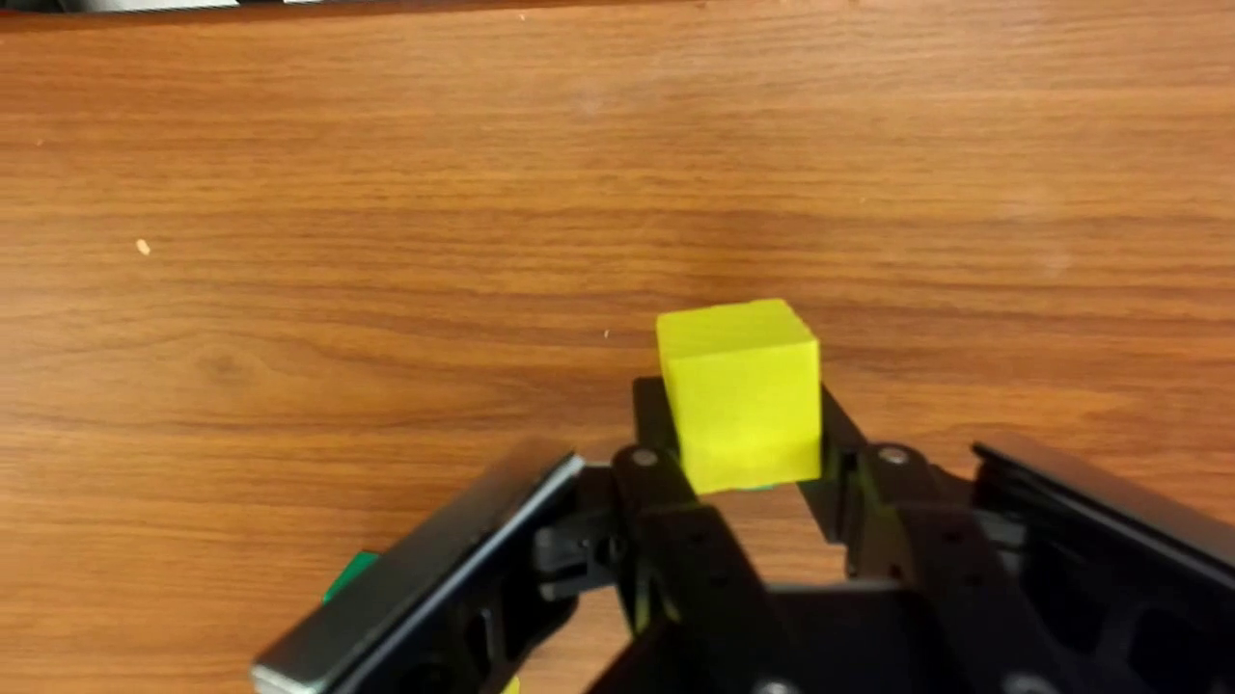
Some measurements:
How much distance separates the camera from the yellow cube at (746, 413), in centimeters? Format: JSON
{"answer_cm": 14.3}
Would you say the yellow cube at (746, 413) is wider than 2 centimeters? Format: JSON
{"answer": true}
